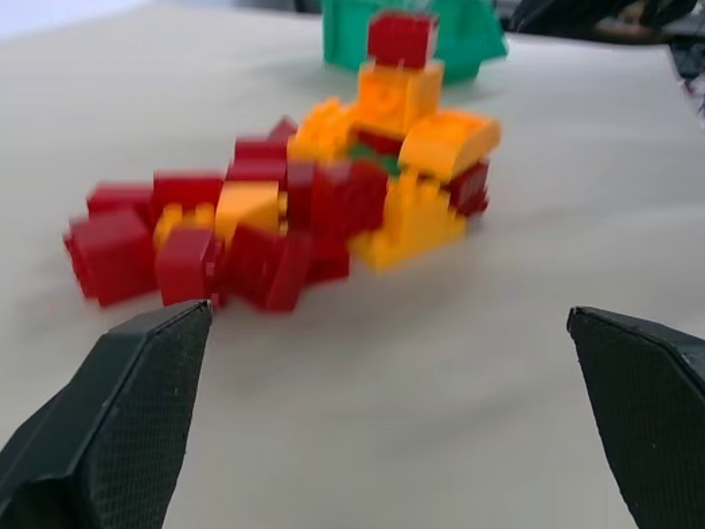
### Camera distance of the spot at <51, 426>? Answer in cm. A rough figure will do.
6

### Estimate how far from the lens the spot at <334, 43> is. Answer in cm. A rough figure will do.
57

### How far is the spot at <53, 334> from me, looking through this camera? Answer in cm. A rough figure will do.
21

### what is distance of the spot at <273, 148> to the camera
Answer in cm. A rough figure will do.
29

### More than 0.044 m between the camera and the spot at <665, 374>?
Yep

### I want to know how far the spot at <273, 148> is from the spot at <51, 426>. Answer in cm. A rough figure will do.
24

